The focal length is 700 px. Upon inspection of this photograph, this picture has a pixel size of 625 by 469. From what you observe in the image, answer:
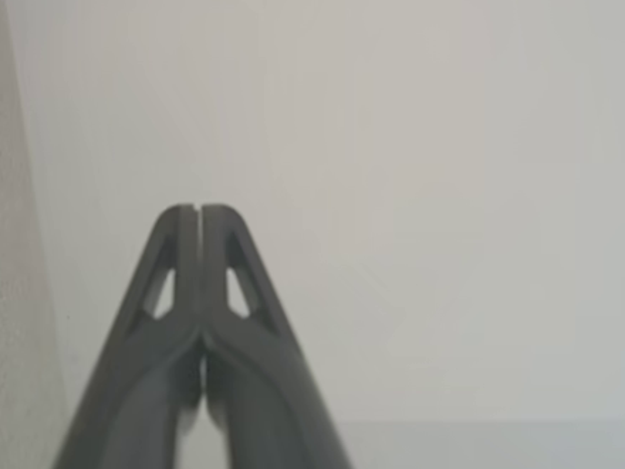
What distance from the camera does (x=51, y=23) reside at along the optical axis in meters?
0.599

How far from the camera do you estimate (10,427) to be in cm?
41.7

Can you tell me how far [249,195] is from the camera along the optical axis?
70.3 cm

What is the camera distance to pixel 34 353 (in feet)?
1.532

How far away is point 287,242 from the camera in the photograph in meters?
0.738
